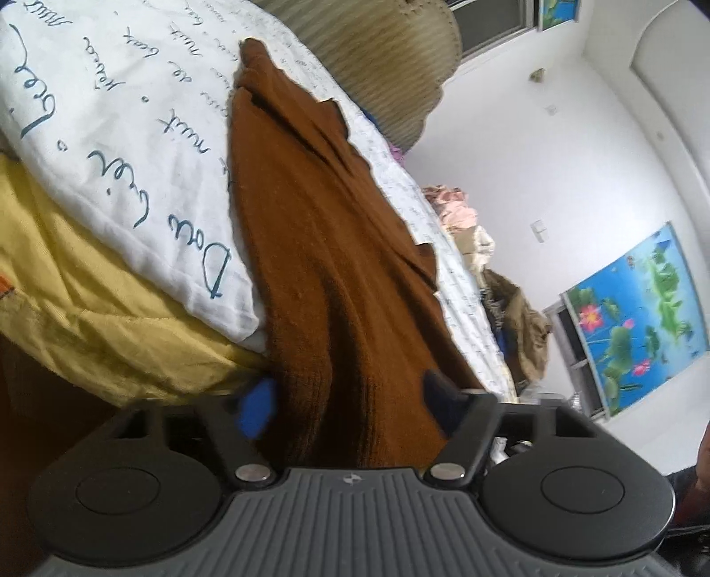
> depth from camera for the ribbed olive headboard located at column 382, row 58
Approximately 142.3 cm
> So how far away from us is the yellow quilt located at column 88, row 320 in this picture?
Approximately 9.4 cm
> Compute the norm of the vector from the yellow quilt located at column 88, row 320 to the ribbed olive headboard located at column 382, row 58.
Approximately 184.9 cm
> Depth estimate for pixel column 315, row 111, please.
Approximately 42.4 cm
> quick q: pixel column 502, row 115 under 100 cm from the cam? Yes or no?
No
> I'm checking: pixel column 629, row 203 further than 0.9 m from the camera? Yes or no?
Yes
